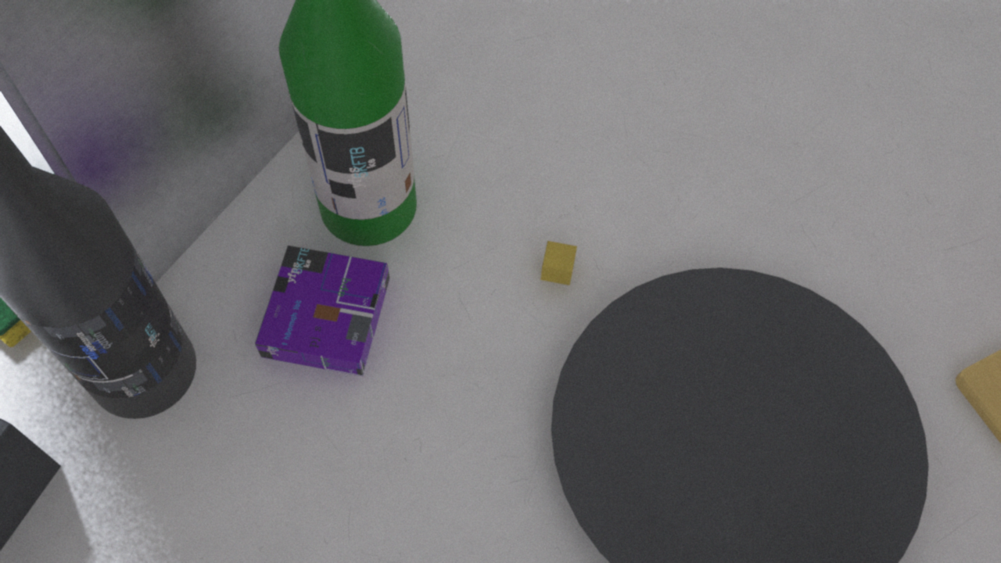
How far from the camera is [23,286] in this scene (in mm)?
539

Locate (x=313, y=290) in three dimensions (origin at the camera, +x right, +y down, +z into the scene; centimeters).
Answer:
(-13.5, 0.6, 73.0)

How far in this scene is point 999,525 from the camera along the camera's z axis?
2.252 feet

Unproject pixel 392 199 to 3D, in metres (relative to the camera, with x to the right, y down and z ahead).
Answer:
(-0.078, -0.060, 0.733)

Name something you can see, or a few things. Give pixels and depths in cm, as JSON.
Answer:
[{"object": "plate", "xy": [737, 428], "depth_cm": 71.1}, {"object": "cube", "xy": [558, 263], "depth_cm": 74.8}]

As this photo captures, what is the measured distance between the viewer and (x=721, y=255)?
30.72 inches

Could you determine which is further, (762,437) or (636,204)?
(636,204)

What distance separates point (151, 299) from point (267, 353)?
0.379ft

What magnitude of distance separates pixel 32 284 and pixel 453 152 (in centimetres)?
36.7

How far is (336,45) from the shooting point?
59.3cm

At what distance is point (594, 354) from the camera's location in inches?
28.28

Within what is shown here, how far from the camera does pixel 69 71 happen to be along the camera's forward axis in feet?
1.869

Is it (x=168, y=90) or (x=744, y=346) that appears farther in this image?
(x=744, y=346)

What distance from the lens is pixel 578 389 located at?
2.314 feet

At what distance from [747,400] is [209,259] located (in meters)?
0.412

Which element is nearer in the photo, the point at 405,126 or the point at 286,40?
the point at 286,40

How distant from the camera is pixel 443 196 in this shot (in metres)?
0.800

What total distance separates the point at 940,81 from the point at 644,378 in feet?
1.273
